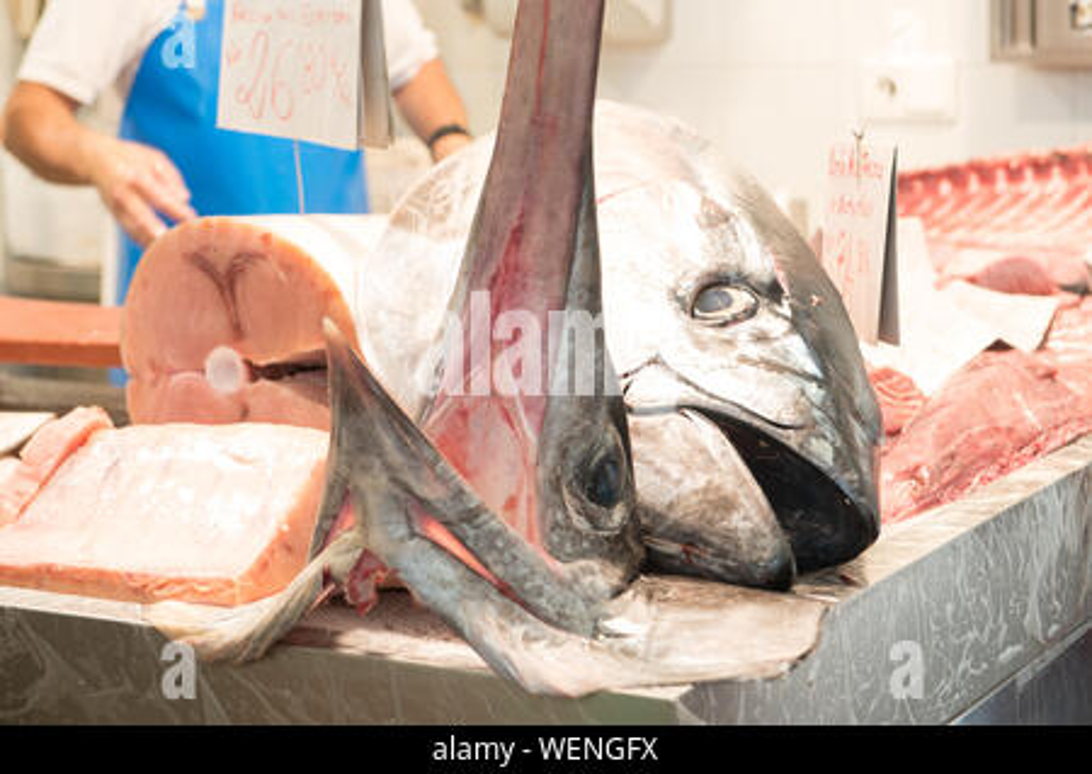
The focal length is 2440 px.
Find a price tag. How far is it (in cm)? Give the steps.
Position in the image: (862, 236)
Edges: (857, 139), (872, 343)
Span in pixels = sqrt((872 - 857)**2 + (343 - 139)**2) = 205 px
Real span ~ 20.0 cm
Distance from the camera = focal length * real span / span in pixels = 2440 * 20.0 / 205 = 238.0 cm
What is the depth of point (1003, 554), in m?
2.03
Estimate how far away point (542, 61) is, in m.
1.67
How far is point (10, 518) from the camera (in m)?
2.04
